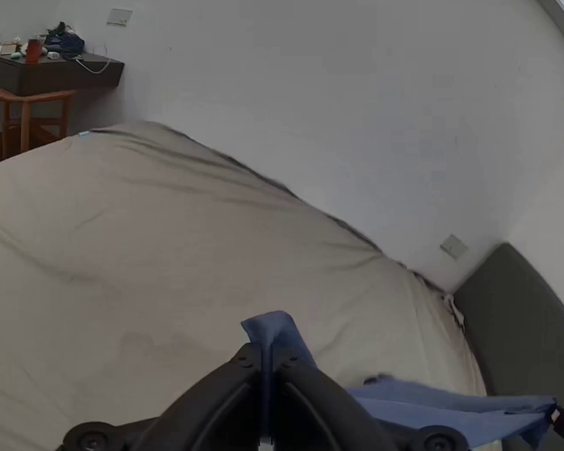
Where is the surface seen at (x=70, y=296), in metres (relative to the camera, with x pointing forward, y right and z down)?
(0.291, -0.349, 0.114)

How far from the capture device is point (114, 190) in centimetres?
54.7

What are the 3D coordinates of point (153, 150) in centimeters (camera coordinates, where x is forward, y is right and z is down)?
(81.6, -47.9, -29.1)

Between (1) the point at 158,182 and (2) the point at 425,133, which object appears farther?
(2) the point at 425,133

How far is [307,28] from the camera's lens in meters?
0.803

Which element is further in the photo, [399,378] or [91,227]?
[399,378]

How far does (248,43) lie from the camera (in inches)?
33.95

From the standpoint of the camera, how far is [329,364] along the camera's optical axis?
46.9 cm

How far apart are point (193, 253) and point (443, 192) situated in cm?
112.2

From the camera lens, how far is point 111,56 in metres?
0.907

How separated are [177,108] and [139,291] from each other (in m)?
0.976

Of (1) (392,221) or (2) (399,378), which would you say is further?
(1) (392,221)

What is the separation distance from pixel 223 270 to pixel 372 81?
0.930 m

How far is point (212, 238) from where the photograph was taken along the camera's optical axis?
1.996 feet

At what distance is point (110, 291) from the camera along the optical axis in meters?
0.347

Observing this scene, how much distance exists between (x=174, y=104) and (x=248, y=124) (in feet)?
1.286

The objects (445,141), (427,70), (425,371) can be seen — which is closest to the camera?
(425,371)

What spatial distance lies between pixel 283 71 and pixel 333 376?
3.528 feet

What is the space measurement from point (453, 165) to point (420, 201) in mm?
244

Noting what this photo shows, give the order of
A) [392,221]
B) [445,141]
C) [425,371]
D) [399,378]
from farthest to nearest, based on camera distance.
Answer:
[392,221] > [445,141] > [425,371] > [399,378]

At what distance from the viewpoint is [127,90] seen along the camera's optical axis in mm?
1000

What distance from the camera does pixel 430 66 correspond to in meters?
0.781

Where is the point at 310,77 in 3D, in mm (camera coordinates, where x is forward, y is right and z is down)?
(901, 126, -619)
